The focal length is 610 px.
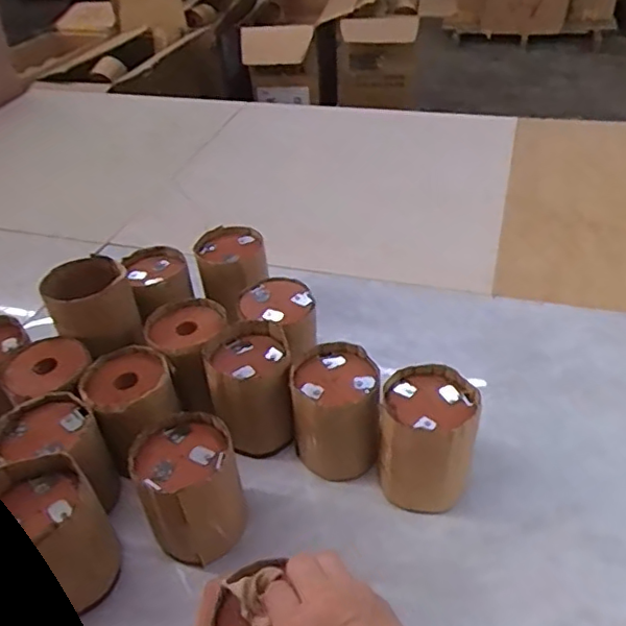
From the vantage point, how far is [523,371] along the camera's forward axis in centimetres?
70.5

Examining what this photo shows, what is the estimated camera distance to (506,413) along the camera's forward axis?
25.34 inches

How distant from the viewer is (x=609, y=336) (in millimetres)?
737

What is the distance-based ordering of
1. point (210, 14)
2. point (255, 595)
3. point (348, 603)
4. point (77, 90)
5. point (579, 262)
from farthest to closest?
point (210, 14) > point (77, 90) > point (579, 262) > point (255, 595) > point (348, 603)

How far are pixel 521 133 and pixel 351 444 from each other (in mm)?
852

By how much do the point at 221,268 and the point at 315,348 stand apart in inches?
7.77

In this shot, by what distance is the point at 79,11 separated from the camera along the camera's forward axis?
6.587 ft

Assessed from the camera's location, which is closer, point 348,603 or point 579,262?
point 348,603

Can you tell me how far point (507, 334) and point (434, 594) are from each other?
0.348 m

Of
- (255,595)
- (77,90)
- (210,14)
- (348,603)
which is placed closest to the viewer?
(348,603)

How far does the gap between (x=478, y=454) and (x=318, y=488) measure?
0.161 metres

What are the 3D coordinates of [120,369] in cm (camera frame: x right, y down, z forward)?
(-19.0, 5.6, 60.0)

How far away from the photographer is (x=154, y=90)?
1607 millimetres

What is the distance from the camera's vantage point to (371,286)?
0.834m

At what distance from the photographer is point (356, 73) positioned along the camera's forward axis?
2023mm

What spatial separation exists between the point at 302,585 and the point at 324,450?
233 mm

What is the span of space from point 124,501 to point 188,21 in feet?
5.961

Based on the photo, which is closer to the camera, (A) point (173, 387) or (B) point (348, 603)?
(B) point (348, 603)

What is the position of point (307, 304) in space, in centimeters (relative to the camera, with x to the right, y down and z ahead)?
(-0.6, -1.0, 66.6)

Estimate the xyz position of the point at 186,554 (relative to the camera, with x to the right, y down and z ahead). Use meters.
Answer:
(-0.112, 0.213, 0.538)

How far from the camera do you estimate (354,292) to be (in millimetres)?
820

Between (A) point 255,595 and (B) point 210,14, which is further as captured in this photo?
(B) point 210,14

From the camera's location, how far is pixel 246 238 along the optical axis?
775 mm
